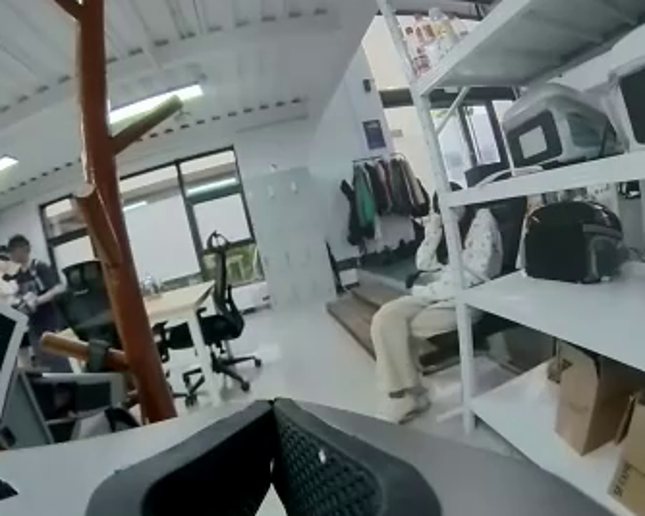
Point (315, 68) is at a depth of 122.4 inches.
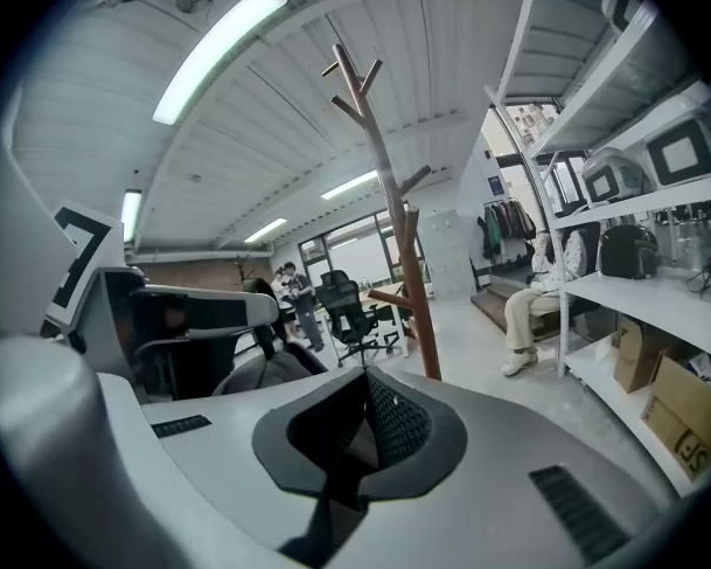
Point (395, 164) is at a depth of 111.9 inches.
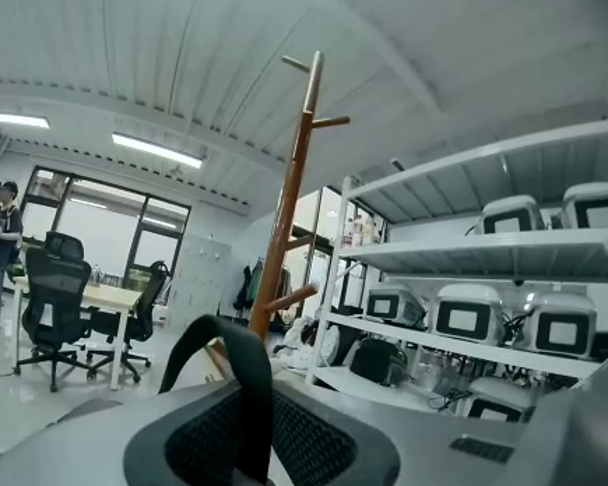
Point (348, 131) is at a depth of 87.8 inches.
